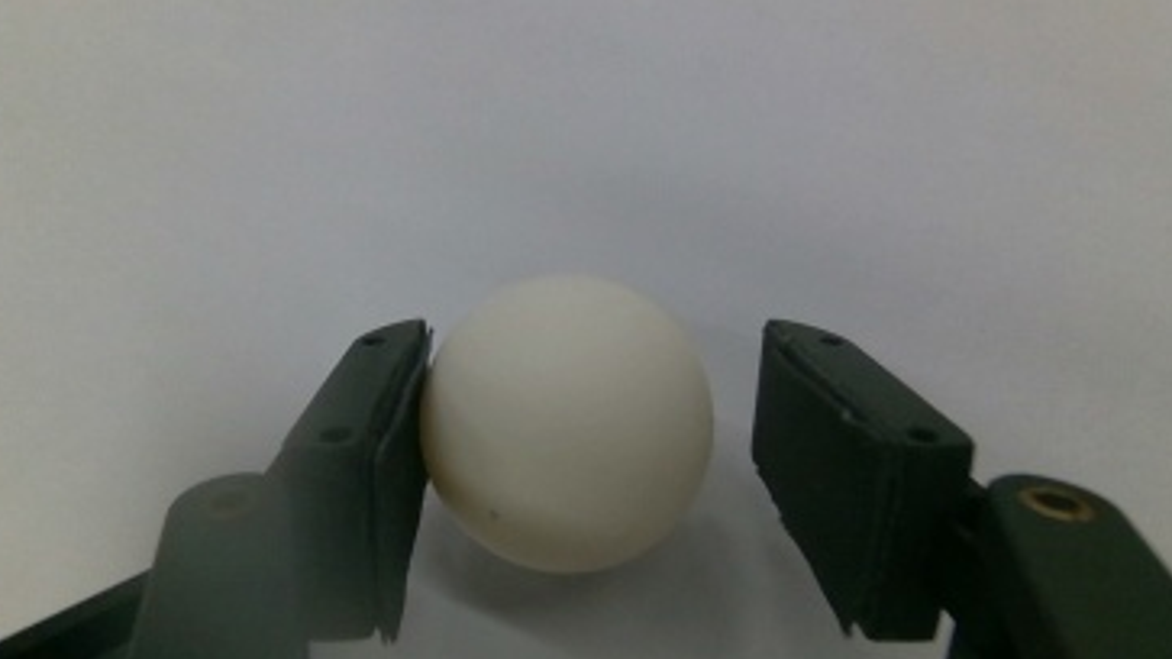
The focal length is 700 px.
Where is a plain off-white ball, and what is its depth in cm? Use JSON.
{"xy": [569, 402], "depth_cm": 7.6}
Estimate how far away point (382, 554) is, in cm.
7.0
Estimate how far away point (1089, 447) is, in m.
0.115
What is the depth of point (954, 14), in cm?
18.1
